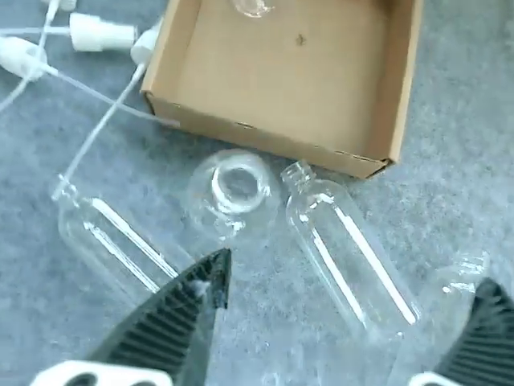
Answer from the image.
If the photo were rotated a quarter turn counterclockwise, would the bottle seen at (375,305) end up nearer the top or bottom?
top
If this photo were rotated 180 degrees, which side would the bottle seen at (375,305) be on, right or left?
left
